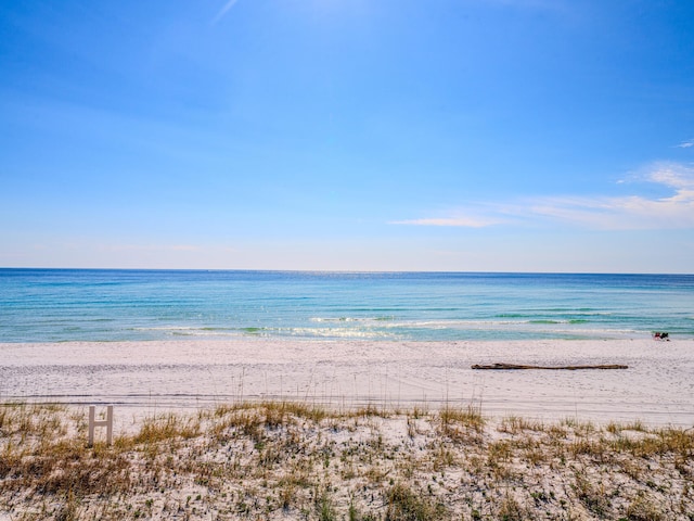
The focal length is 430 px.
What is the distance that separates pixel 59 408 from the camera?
12.2 metres

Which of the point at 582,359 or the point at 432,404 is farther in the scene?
the point at 582,359

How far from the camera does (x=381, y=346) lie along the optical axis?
2688cm

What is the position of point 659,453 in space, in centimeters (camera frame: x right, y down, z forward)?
(629, 387, 871)

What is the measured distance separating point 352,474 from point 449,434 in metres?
2.84

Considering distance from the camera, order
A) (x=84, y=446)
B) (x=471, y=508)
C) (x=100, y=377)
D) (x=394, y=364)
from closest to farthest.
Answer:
(x=471, y=508)
(x=84, y=446)
(x=100, y=377)
(x=394, y=364)

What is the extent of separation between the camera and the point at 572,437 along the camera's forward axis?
32.0ft

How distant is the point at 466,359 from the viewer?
22.5 metres

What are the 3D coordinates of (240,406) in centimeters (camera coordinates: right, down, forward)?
(-289, 395, 1173)

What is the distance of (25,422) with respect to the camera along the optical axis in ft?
33.2

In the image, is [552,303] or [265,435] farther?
[552,303]

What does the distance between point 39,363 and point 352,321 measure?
953 inches

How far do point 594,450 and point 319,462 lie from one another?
18.2ft

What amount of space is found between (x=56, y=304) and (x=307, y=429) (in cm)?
5014

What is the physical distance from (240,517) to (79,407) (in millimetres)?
9097

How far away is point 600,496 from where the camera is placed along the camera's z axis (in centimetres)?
707

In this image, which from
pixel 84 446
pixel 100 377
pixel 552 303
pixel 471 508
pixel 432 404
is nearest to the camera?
pixel 471 508

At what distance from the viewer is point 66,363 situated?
20.7 meters

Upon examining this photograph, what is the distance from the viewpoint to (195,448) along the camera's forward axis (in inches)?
348

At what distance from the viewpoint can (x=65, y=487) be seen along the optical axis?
7148 millimetres

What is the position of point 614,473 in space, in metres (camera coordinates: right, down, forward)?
(4.82, 3.84, 7.80)

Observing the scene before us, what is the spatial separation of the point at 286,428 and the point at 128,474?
3.28 meters

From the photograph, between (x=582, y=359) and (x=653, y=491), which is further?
(x=582, y=359)
